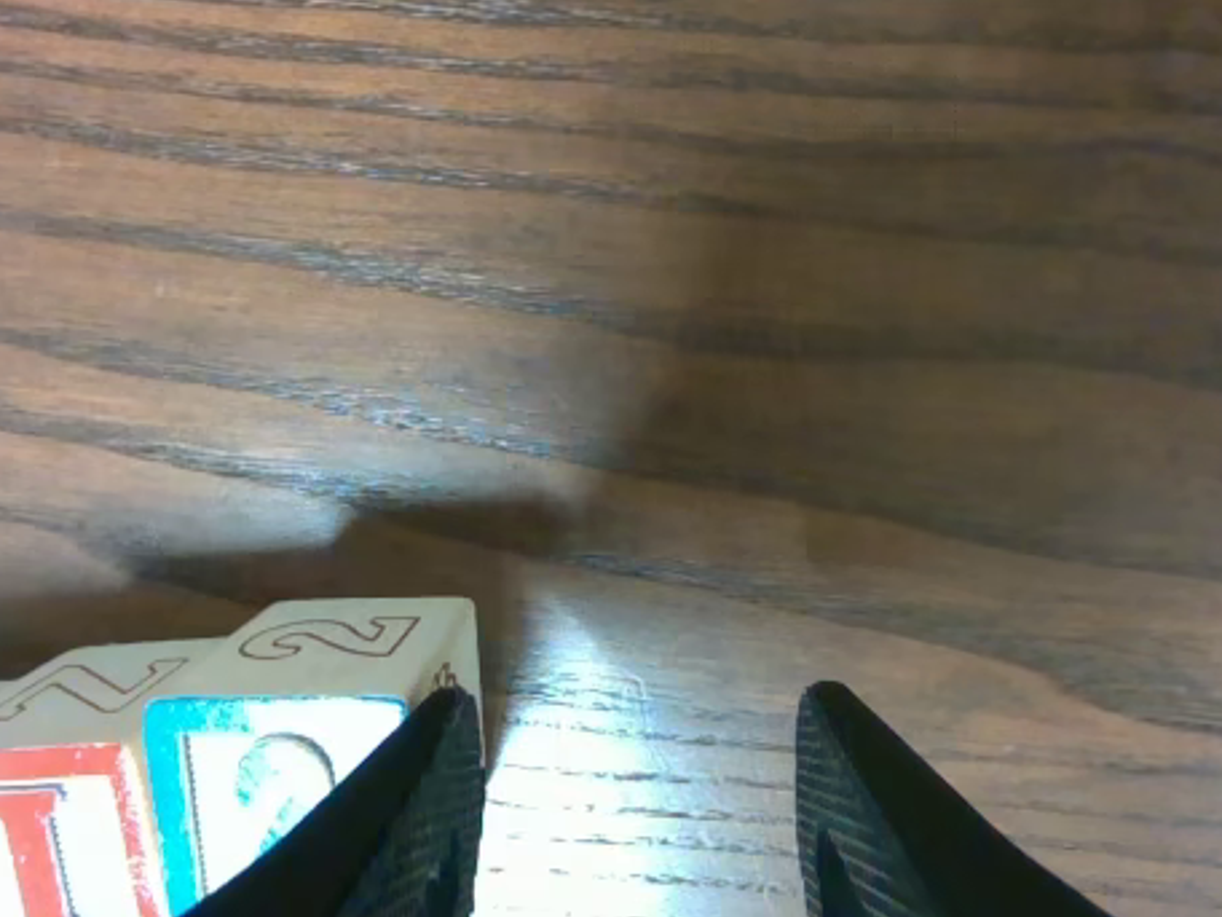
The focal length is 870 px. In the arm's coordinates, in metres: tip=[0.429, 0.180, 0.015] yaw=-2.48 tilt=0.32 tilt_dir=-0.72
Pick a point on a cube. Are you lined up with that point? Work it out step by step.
Cube: at (20, 789)
Going straight down, the gripper lands at: (637, 666)
Offset right in the image ~ -0.065 m
Offset up in the image ~ -0.004 m
Image right, in the arm's axes = (cos(yaw), sin(yaw)) = (cos(-2.48), sin(-2.48)) = (-0.789, -0.614)
Image up, in the arm's axes = (-sin(yaw), cos(yaw)) = (0.614, -0.789)
Move = offset right * image right + offset up * image up = -0.065 * (-0.789, -0.614) + (-0.004) * (0.614, -0.789) = (0.049, 0.043) m
Target = tip + move = (0.429, 0.180) + (0.049, 0.043) = (0.478, 0.223) m
Distance to move = sqrt(0.049**2 + 0.043**2) = 0.065 m
Lined up (within 0.02 m)? 0.065 >= 0.02, so no
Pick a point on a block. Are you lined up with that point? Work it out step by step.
Block: at (274, 717)
Going straight down, the gripper lands at: (637, 666)
Offset right in the image ~ -0.037 m
Offset up in the image ~ 0.005 m, ignoring height (the point only appears below the landing spot because of the viewpoint)
Image right, in the arm's axes = (cos(yaw), sin(yaw)) = (cos(-2.48), sin(-2.48)) = (-0.789, -0.614)
Image up, in the arm's axes = (-sin(yaw), cos(yaw)) = (0.614, -0.789)
Move = offset right * image right + offset up * image up = -0.037 * (-0.789, -0.614) + 0.005 * (0.614, -0.789) = (0.032, 0.019) m
Target = tip + move = (0.429, 0.180) + (0.032, 0.019) = (0.461, 0.199) m
Distance to move = sqrt(0.032**2 + 0.019**2) = 0.037 m
Lined up (within 0.02 m)? 0.037 >= 0.02, so no
